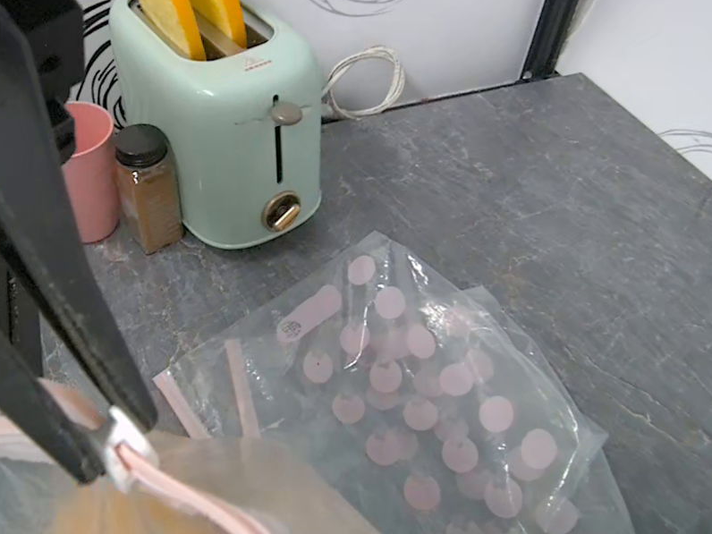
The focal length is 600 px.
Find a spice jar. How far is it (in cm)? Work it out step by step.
Pixel: (146, 178)
Edge pixels: (137, 125), (156, 248)
Apparent span = sqrt((156 - 137)^2 + (248 - 125)^2) = 124 px
Actual span: about 10.6 cm
Distance = focal length * actual span / apparent span = 600 * 10.6 / 124 = 51.3 cm
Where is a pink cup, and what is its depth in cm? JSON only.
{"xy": [92, 137], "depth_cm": 53.0}
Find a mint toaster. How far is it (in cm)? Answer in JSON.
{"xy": [235, 107], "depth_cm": 45.6}
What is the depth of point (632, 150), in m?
0.678
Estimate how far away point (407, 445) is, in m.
0.436
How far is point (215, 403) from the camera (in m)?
0.453
